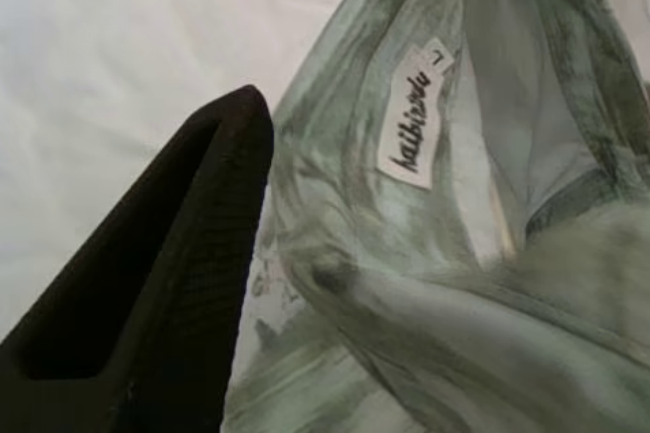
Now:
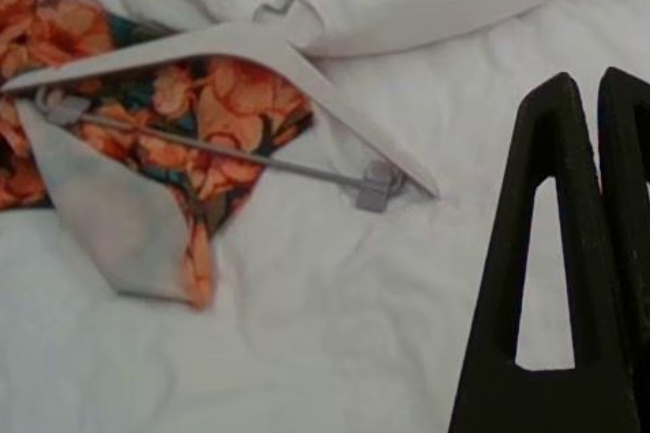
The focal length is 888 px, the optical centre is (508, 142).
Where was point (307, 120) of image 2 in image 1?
out of view
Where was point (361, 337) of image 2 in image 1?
out of view
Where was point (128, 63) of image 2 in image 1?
out of view
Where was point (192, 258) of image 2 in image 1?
out of view
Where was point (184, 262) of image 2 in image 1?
out of view
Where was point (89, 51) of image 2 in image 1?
out of view
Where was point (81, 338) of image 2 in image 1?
out of view
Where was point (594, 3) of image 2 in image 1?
out of view
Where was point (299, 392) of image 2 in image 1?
out of view
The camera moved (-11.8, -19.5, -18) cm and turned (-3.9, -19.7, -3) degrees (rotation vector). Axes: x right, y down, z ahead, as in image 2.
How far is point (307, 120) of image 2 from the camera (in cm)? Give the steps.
In image 1: out of view, so can't triangulate
Depth by eye ≈ 91.7 cm
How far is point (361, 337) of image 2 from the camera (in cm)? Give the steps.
In image 1: out of view, so can't triangulate
Depth by eye ≈ 75.5 cm
